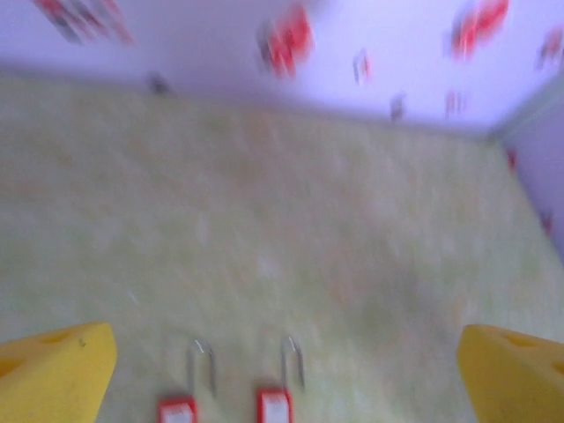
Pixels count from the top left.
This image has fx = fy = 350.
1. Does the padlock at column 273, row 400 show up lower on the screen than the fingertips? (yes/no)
Yes.
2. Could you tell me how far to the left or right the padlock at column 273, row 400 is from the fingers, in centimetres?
My estimate is 1.4 cm left.
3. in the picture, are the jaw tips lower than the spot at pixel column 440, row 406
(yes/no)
No.
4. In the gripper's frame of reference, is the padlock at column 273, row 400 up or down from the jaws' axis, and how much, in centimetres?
Shift 30.9 cm down to line up.
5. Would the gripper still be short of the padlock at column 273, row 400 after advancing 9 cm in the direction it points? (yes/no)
yes
